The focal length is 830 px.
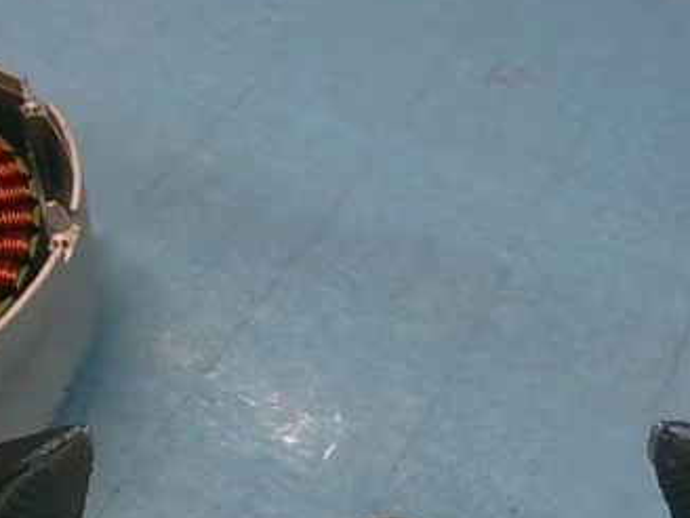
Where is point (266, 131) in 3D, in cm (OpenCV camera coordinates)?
(-2.0, -3.1, 20.6)

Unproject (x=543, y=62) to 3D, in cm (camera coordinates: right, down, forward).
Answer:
(5.5, -5.5, 24.6)

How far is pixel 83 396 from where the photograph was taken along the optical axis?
15.0 cm

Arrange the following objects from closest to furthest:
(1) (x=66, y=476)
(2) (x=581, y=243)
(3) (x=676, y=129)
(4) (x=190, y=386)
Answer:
(1) (x=66, y=476)
(4) (x=190, y=386)
(2) (x=581, y=243)
(3) (x=676, y=129)

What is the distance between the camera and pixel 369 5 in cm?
25.6

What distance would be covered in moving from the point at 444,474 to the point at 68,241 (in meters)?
0.08

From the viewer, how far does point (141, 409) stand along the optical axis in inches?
5.86

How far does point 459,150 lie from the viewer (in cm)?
21.3

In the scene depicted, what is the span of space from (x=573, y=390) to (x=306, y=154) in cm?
8.3

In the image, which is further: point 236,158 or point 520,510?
point 236,158

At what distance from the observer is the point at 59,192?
0.15 m

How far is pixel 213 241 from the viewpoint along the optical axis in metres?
0.18

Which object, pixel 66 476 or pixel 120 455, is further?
pixel 120 455

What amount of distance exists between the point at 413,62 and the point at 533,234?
0.07 meters

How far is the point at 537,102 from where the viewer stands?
232 mm

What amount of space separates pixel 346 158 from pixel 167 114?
4.5 cm

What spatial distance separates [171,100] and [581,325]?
4.43 inches

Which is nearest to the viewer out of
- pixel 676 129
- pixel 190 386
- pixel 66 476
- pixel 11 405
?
pixel 66 476

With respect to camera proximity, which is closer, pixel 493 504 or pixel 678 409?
pixel 493 504

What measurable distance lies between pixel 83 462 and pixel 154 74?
14.4 centimetres

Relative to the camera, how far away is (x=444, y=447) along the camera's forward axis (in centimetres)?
15.1

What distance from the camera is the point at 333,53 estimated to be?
9.23 inches

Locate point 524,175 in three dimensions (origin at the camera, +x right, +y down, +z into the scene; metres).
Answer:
(0.043, -0.020, 0.209)
